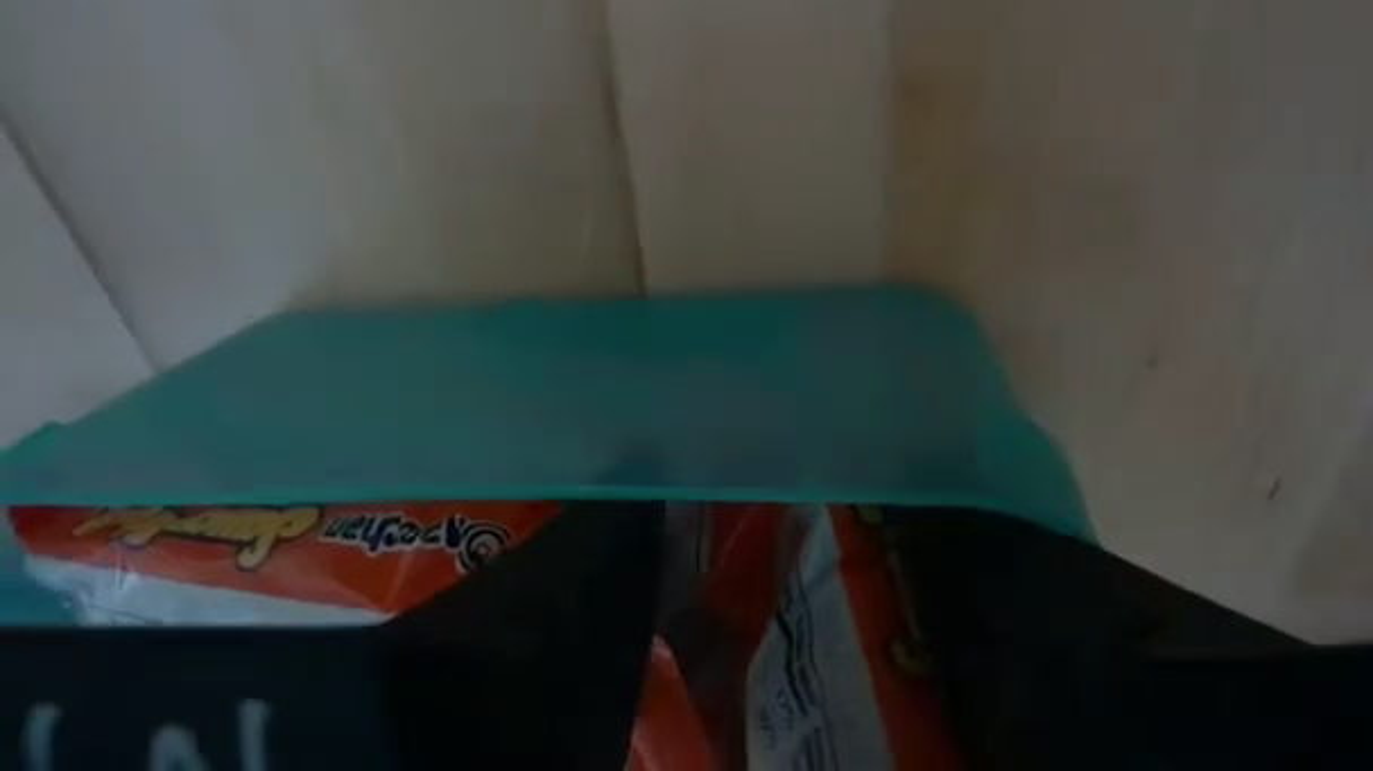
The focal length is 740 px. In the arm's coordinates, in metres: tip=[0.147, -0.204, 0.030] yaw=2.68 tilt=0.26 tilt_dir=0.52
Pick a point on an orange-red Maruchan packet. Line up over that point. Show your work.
Orange-red Maruchan packet: pixel (229, 564)
Spot straight below the gripper: (796, 498)
Offset right in the image ≈ -0.080 m
Offset up in the image ≈ -0.005 m
Image right, in the arm's axes = (cos(yaw), sin(yaw)) = (cos(2.68), sin(2.68)) = (-0.895, 0.445)
Image up, in the arm's axes = (-sin(yaw), cos(yaw)) = (-0.445, -0.895)
Move = offset right · image right + offset up · image up = -0.080 · (-0.895, 0.445) + (-0.005) · (-0.445, -0.895) = (0.074, -0.031) m
Target = tip + move = (0.147, -0.204) + (0.074, -0.031) = (0.221, -0.235) m
Distance to move = √(0.074² + (-0.031)²) = 0.080 m
Lined up already (within 0.02 m)? 0.080 ≥ 0.02, so no
